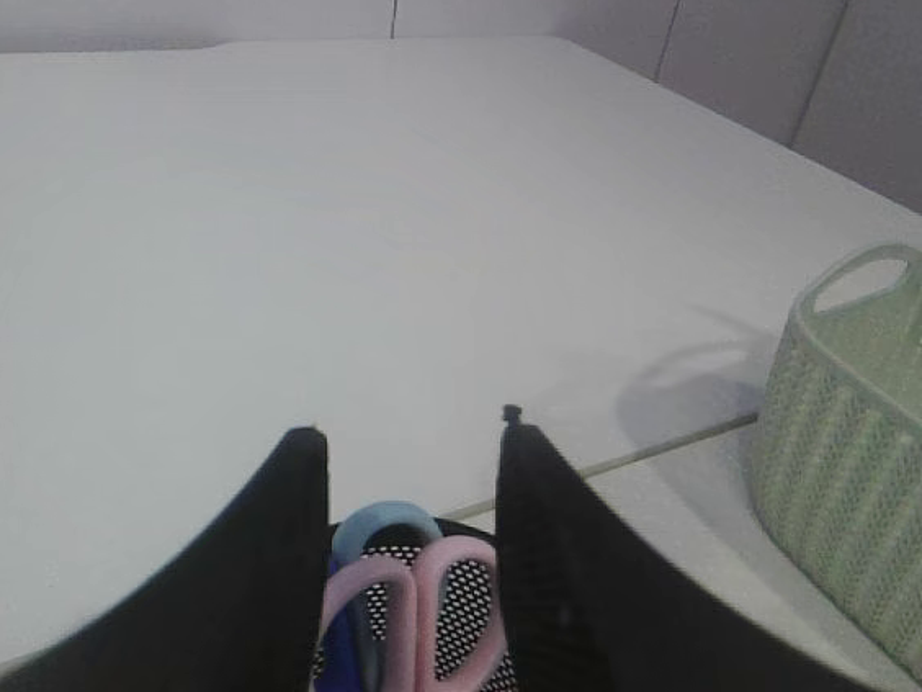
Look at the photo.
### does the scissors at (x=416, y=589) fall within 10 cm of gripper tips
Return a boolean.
True

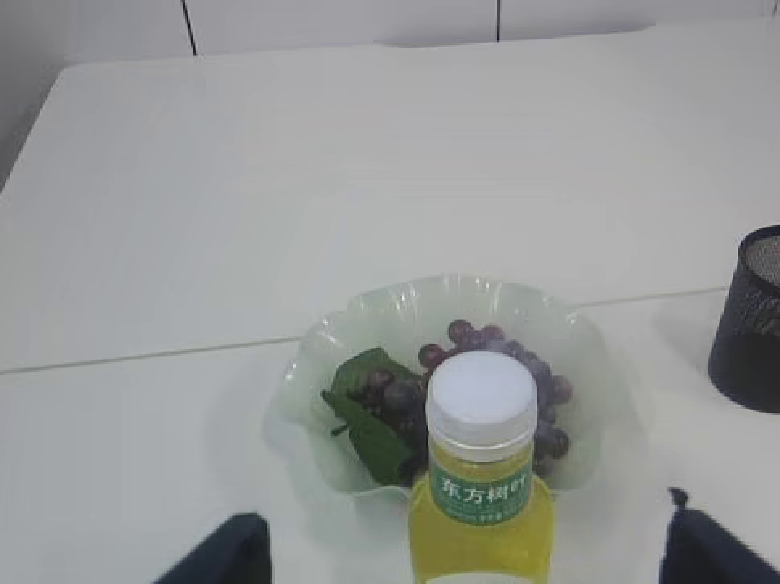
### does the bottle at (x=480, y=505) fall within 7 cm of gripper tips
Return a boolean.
False

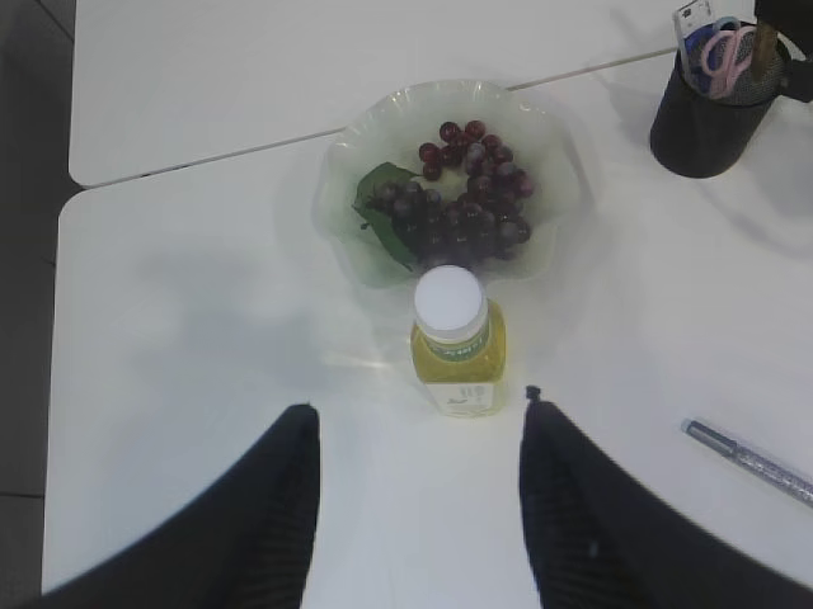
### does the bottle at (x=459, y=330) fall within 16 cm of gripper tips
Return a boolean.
False

